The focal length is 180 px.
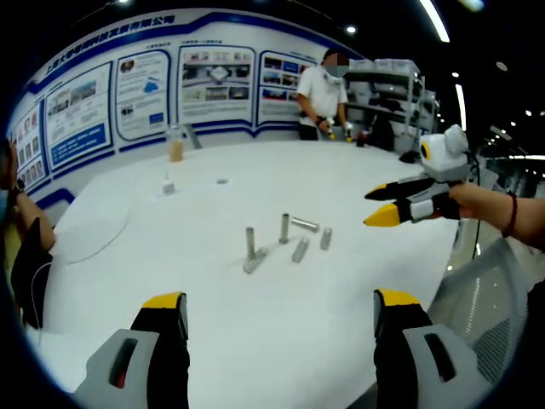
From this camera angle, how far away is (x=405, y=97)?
7.773 feet

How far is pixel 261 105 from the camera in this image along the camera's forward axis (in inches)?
83.22

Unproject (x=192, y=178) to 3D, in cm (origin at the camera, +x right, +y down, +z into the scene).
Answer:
(-29.5, -10.7, 57.9)

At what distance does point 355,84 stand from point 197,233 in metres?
3.109

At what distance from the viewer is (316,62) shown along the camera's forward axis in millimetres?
2099

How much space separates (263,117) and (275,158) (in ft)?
5.633

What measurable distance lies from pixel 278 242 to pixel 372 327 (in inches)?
8.62

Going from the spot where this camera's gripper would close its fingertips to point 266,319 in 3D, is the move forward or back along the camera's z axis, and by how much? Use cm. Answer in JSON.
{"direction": "forward", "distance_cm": 8.2}

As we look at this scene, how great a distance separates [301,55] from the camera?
194.0 cm

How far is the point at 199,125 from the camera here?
1862 millimetres

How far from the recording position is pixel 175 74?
4.474 feet

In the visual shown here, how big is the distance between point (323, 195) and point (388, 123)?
7.540ft

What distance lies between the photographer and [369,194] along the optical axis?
0.963ft

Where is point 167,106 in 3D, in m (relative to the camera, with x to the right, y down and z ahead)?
(-1.243, -1.165, 1.523)

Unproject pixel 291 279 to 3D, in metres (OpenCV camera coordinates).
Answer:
(0.022, 0.105, 0.258)

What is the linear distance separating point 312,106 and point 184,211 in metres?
1.589

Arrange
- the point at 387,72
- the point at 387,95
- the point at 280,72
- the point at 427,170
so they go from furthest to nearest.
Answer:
the point at 387,95, the point at 280,72, the point at 387,72, the point at 427,170

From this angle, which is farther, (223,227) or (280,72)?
(280,72)

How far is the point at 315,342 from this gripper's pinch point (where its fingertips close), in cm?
12.2

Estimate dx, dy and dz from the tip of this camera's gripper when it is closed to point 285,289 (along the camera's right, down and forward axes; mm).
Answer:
(9, 57, 126)

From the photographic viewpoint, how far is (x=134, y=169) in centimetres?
69.0

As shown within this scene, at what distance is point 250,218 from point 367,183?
48.9 centimetres

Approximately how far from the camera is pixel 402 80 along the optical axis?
1.520m

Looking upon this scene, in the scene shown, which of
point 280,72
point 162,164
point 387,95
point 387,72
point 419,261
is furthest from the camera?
point 387,95

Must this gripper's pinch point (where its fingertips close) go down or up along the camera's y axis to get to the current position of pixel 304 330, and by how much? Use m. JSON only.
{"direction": "down", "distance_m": 0.091}

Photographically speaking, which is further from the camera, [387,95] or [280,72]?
[387,95]

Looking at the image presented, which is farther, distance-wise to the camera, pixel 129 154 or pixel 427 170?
pixel 129 154
